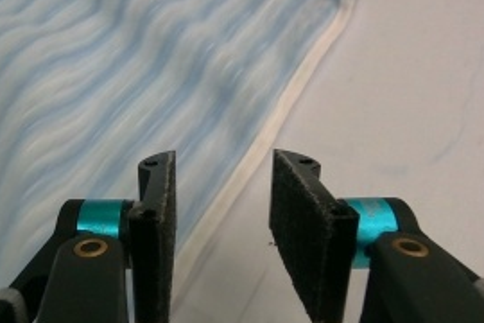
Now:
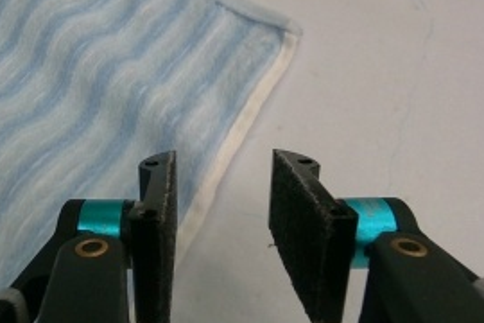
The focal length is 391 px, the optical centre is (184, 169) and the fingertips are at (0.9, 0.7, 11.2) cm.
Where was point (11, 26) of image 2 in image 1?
out of view
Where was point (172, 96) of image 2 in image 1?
[235, 54]
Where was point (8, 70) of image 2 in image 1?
[91, 30]
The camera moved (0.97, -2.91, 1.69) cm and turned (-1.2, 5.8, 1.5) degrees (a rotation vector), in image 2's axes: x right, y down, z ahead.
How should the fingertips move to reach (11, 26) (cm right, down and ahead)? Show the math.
In image 1: out of view, so can't triangulate
Estimated depth: about 19.2 cm
Right of the camera = (x - centre x) * depth / focal length = (11 - 184) * 19.2 / 391 = -8.5 cm
Down from the camera = (y - centre y) * depth / focal length = (26 - 169) * 19.2 / 391 = -7.0 cm
Offset = (right, down, depth) - fingertips = (-8.5, -7.0, 19.2) - (0.9, 0.7, 11.2) = (-9.4, -7.7, 8.0) cm
Would closing now pinch that exact spot? no
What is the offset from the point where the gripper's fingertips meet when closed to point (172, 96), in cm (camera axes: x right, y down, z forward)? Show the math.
In image 1: (235, 54)
Lens distortion: small
Without the rotation = (235, 54) rotated by (1.2, -5.8, -1.5) degrees = (192, 45)
Shift in y = 45 - 96 = -51 px
Pixels from centre = 45 - 169 = -124 px
Depth = (focal length * move down - pixels from centre * move ahead) / shift = (391 * (-2.91) - (-124) * 1.69) / (-51) = (-1137.81 - (-209.56)) / (-51) = -928.25 / (-51) = 18.2 cm
Right of the camera = (x - centre x) * depth / focal length = (172 - 184) * 18.2 / 391 = -0.6 cm
Down from the camera = (y - centre y) * depth / focal length = (96 - 169) * 18.2 / 391 = -3.4 cm
Offset = (right, down, depth) - fingertips = (-0.6, -3.4, 18.2) - (0.9, 0.7, 11.2) = (-1.5, -4.1, 7.0) cm
Would closing now pinch that exact spot? no
